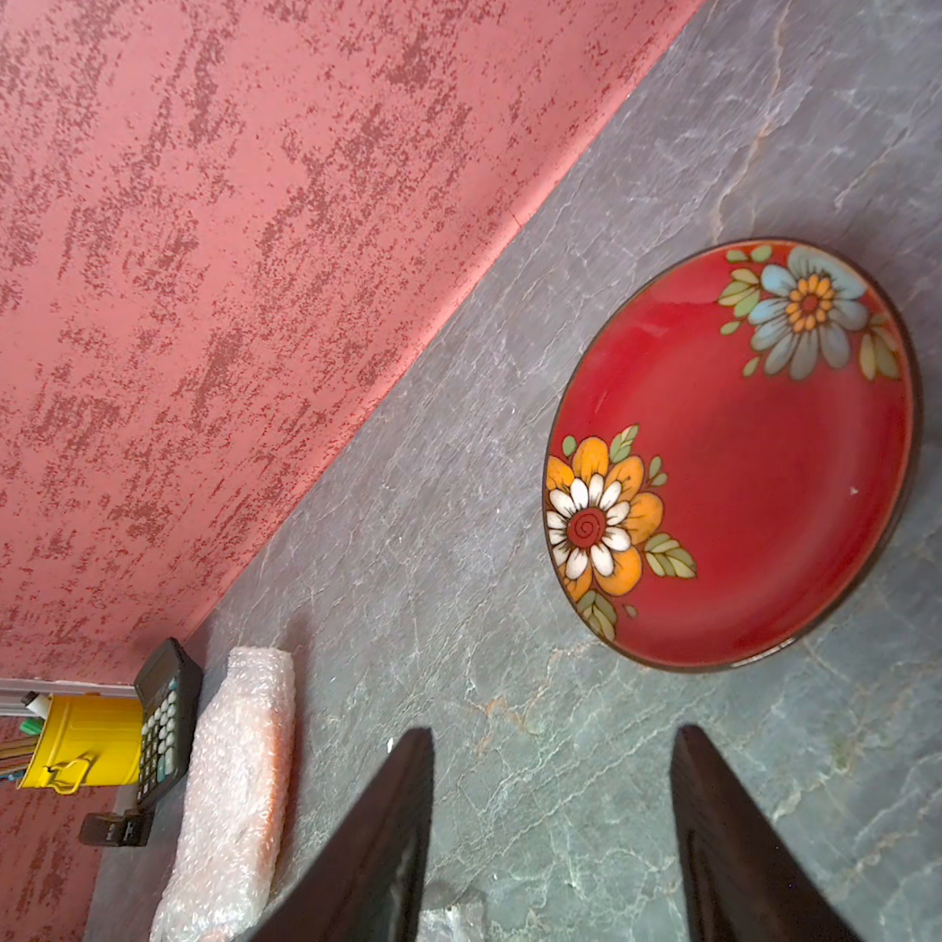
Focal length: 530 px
Where's the bubble wrap located at (215, 897) relative to you, gripper frame, all three ways?
(A) 215 mm right; 302 mm down; 123 mm forward
(B) 215 mm right; 302 mm up; 123 mm forward
(C) 215 mm left; 302 mm down; 123 mm forward
(D) 215 mm left; 302 mm up; 123 mm forward
C
Where's the red flowered plate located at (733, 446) relative to you, gripper frame, all three ways?
(A) 72 mm left; 1 mm up; 123 mm forward
(B) 72 mm right; 1 mm up; 123 mm forward
B
